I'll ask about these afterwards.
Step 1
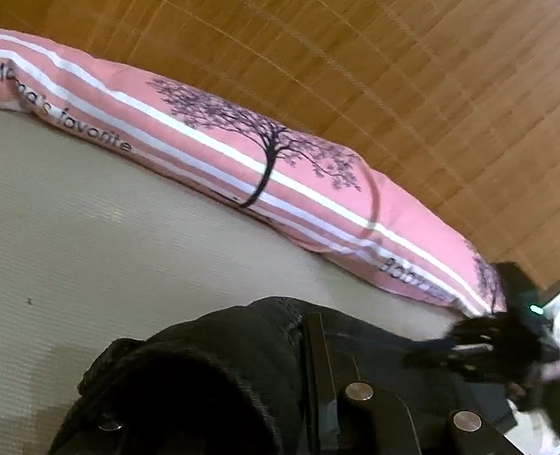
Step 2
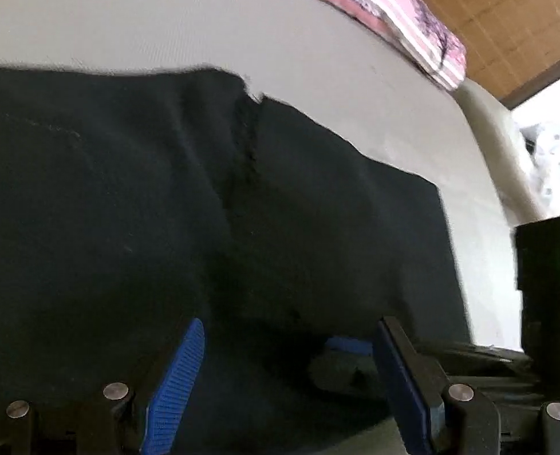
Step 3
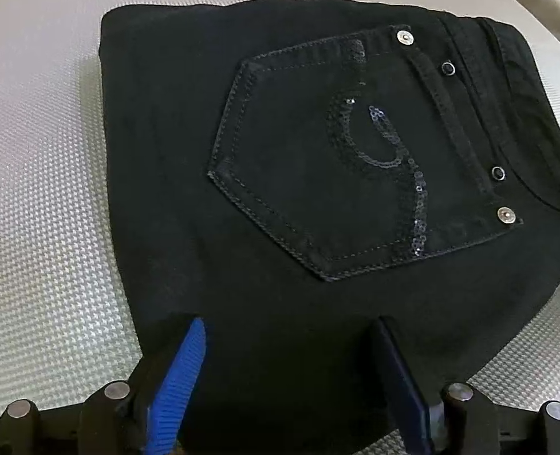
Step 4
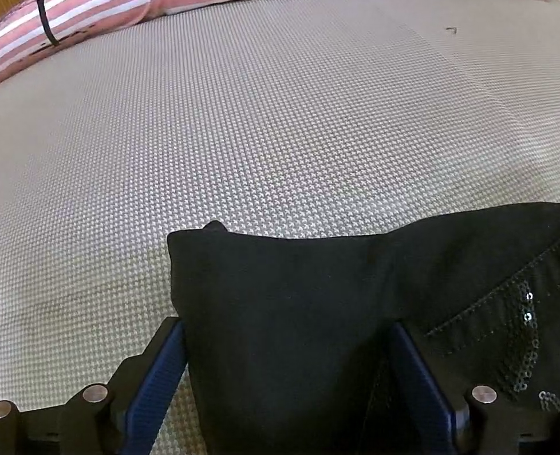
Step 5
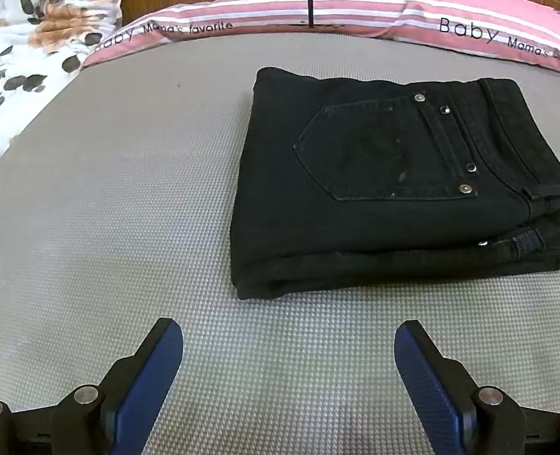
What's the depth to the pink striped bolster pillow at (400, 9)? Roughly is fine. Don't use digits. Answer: Four hundred nineteen millimetres.
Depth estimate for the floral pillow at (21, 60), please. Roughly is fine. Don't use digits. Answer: Five hundred twenty-five millimetres.
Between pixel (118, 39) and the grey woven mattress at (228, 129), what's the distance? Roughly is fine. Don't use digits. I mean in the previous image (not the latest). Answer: Two hundred one millimetres.
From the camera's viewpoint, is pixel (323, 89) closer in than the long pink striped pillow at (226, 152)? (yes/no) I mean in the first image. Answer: No.
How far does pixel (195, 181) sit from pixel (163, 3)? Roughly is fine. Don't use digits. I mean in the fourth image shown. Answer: Two hundred thirty-one millimetres.
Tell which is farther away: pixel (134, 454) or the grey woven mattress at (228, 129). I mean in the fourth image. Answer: The grey woven mattress at (228, 129).
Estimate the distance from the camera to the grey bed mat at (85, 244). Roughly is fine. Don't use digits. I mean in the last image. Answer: Two hundred sixty-eight millimetres.
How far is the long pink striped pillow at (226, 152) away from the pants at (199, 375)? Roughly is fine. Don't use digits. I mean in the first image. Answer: Two hundred sixty-nine millimetres.
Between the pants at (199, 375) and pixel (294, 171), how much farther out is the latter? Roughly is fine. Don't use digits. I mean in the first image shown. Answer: Two hundred seventy-five millimetres.
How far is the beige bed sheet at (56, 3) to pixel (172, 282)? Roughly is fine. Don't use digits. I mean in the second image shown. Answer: Two hundred seventeen millimetres.
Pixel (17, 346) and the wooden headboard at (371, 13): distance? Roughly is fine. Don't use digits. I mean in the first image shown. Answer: Five hundred nine millimetres.
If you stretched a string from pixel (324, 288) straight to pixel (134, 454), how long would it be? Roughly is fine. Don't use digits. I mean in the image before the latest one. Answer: Eighty-one millimetres.
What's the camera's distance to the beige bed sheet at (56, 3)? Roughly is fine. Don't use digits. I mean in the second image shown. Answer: One hundred seventy-seven millimetres.
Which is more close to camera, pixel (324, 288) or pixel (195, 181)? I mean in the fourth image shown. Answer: Pixel (324, 288).
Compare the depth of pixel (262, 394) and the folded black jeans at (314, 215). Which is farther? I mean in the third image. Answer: The folded black jeans at (314, 215).
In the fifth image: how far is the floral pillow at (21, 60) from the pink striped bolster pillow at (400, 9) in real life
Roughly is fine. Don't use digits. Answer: Seven hundred thirteen millimetres.
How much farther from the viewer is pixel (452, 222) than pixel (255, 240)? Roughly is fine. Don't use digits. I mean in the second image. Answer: Two hundred twenty-nine millimetres.
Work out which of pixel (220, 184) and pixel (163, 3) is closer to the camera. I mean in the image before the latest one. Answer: Pixel (220, 184).
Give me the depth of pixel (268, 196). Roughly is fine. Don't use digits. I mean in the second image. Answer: Two hundred millimetres.
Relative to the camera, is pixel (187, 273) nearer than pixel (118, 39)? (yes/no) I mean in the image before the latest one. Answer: Yes.
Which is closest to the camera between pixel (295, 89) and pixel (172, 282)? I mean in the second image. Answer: Pixel (172, 282).
